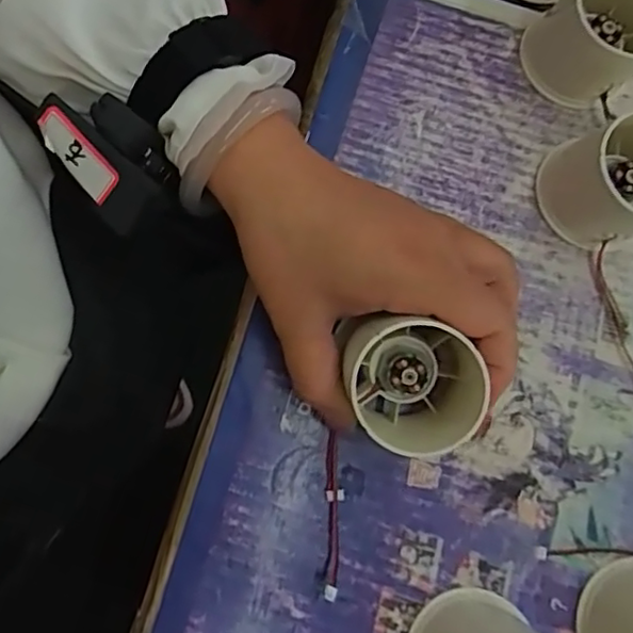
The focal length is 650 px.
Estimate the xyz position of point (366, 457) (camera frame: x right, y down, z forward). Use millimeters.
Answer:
(20, 59, 303)

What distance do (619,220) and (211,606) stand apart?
23.7 centimetres

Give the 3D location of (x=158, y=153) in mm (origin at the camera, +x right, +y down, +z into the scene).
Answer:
(-68, -70, 264)

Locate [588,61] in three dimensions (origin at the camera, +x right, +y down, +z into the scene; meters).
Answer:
(0.125, -0.120, 0.301)

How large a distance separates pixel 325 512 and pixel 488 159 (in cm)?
18.3

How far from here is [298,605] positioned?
29.3cm

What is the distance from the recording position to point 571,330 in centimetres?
32.4

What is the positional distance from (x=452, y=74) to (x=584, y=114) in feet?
0.229

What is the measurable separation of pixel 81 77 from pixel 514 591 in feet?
0.957

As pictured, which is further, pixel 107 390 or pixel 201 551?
pixel 107 390

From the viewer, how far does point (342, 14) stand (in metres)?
0.322

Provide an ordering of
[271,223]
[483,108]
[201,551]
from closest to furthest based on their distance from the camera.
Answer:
[271,223] → [201,551] → [483,108]

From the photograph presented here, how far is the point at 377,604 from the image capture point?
29.9 cm

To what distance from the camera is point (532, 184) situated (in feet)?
1.075

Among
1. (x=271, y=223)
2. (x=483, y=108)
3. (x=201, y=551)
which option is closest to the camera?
(x=271, y=223)

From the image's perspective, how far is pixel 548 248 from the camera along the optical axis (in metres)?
0.326

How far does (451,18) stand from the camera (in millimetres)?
328

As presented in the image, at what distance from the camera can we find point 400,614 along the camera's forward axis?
30.0 centimetres

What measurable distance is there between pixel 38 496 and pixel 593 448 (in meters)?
0.278

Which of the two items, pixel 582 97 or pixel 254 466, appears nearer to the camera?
pixel 254 466

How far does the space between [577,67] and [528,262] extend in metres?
0.096

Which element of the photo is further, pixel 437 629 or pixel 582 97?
pixel 582 97

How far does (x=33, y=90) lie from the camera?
0.284m
